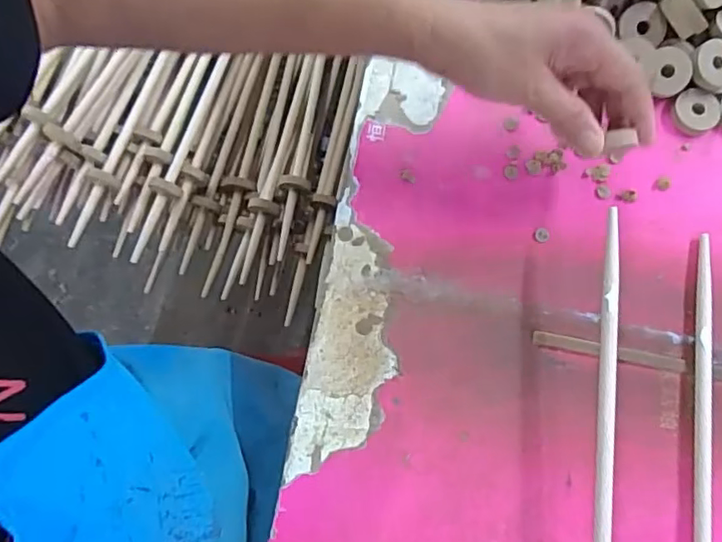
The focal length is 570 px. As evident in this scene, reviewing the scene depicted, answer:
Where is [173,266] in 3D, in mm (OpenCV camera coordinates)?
(-349, -7, 1130)

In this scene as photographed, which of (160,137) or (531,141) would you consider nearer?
(531,141)

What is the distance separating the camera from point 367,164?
16.92 inches

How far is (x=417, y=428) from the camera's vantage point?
38.4cm

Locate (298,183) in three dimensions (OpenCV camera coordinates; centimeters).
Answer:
(-6.5, -9.4, 63.3)

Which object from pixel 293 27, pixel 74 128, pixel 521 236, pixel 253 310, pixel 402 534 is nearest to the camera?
pixel 293 27

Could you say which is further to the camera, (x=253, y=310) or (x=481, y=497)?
(x=253, y=310)

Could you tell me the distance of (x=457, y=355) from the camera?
15.51 inches

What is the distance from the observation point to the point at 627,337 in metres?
0.380

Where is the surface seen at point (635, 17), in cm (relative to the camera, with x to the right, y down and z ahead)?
(20.7, -19.1, 41.1)

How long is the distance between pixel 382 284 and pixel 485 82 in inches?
6.04

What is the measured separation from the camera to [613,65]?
12.56 inches

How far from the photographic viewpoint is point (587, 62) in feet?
1.058

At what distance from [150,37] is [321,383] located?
9.24 inches

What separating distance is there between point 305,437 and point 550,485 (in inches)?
6.63

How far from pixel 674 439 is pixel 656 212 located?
163 mm

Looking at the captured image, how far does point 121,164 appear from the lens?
2.180 feet

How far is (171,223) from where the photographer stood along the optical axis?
655 mm

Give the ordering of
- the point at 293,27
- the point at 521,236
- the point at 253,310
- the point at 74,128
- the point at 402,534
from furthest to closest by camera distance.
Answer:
1. the point at 253,310
2. the point at 74,128
3. the point at 521,236
4. the point at 402,534
5. the point at 293,27

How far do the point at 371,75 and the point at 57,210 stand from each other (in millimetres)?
399

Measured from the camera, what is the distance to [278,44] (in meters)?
0.349

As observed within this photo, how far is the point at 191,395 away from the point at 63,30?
0.785 feet

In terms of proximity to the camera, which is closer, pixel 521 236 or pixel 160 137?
pixel 521 236
